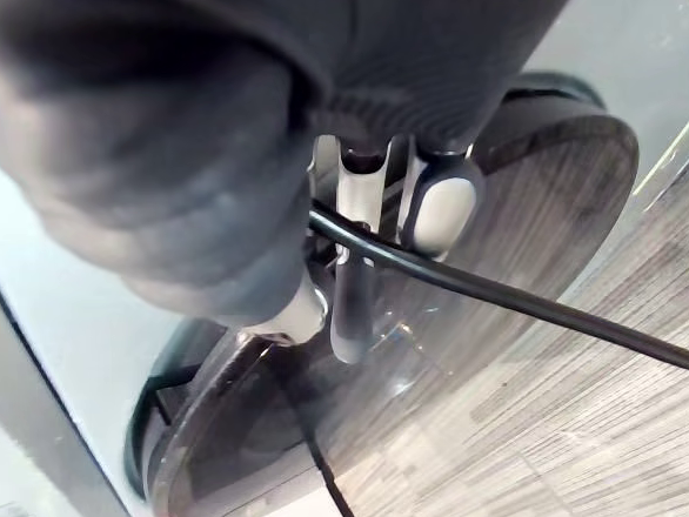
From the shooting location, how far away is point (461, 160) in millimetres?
103

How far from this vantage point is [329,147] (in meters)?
0.135

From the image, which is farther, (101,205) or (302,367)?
(302,367)

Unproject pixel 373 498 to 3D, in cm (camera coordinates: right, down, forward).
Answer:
(11.4, 94.9, 135.4)

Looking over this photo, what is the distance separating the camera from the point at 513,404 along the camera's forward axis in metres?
0.724

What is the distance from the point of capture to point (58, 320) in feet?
0.374

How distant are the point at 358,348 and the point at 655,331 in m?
0.579

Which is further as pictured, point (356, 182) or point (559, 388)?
point (559, 388)

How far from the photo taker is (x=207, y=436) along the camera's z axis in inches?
6.87

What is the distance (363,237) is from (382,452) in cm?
128.7

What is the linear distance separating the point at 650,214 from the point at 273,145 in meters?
0.596

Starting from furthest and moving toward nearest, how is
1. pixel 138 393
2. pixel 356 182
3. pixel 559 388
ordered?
pixel 559 388 → pixel 138 393 → pixel 356 182

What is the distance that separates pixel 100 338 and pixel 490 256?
20.4 cm

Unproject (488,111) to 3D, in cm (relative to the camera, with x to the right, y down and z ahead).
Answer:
(3.4, -3.5, 8.7)

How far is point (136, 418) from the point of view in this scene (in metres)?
0.170

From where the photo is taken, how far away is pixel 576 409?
24.46 inches

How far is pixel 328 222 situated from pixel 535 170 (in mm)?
130

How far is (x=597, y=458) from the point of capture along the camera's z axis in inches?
24.13

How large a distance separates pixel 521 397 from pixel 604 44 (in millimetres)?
688

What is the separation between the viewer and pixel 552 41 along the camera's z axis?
16.0 centimetres

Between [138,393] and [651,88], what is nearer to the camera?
[138,393]

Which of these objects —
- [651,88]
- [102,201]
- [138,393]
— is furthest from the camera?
[651,88]

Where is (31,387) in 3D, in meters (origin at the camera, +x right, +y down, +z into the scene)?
(-0.114, 0.047, 0.124)
